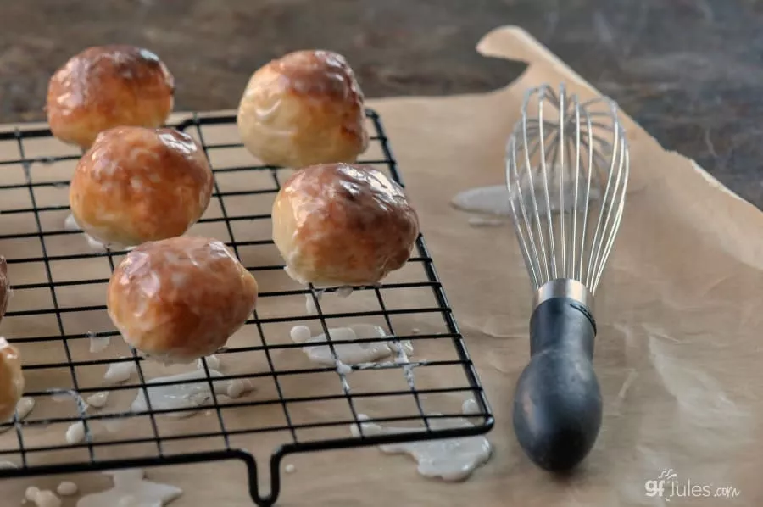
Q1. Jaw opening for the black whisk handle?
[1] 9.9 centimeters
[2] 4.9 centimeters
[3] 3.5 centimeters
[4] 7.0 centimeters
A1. 3

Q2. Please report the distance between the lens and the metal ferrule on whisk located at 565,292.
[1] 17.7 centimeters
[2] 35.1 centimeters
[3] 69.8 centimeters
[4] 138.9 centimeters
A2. 3

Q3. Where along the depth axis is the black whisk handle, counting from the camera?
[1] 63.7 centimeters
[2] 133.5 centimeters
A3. 1

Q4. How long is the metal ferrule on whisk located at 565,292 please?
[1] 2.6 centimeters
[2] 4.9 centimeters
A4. 1

